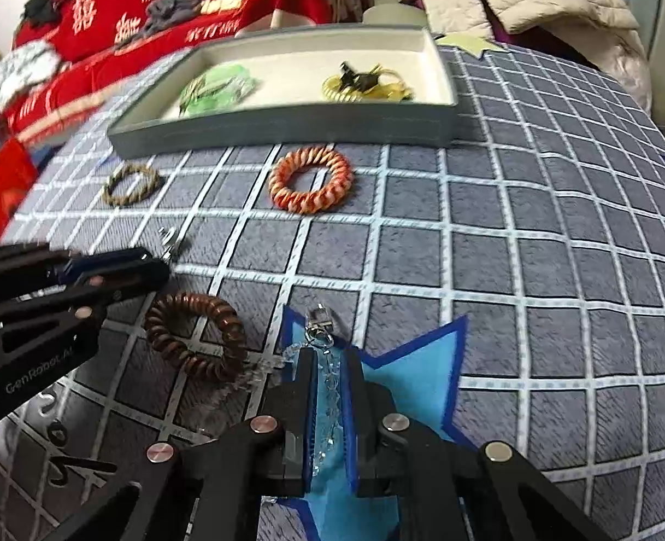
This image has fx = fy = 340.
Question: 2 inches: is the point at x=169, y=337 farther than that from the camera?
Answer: Yes

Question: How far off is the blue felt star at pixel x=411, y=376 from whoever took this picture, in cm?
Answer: ~13.5 centimeters

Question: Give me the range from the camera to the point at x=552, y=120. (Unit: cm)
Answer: ~23.8 centimeters

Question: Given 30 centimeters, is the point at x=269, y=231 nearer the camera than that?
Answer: Yes

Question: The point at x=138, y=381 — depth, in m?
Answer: ~0.143 meters

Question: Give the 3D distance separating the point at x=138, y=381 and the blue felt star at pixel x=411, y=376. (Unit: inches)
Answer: ~5.2 inches

